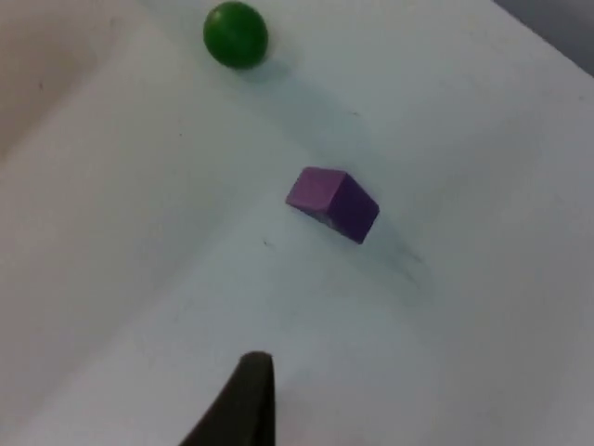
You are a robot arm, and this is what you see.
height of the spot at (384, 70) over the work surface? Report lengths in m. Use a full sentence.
Measured up from the work surface, the spot at (384, 70) is at 0.00 meters.
